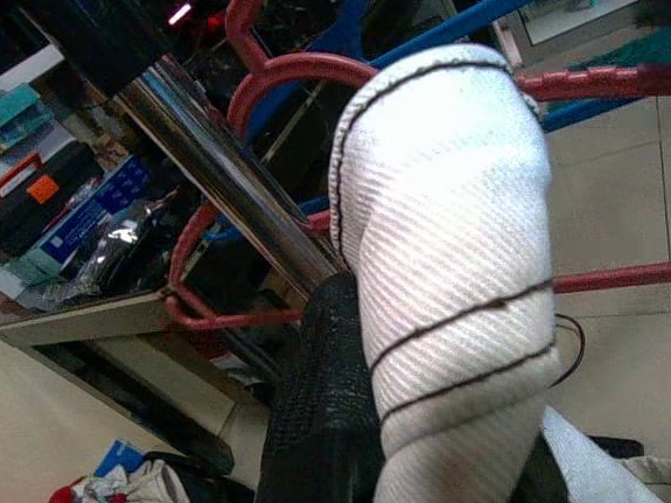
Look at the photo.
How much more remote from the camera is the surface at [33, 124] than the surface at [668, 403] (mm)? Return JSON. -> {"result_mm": 160}
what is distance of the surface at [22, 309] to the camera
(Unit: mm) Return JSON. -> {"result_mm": 877}
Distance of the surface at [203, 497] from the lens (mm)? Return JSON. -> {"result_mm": 980}
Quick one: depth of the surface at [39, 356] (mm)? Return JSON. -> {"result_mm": 1028}
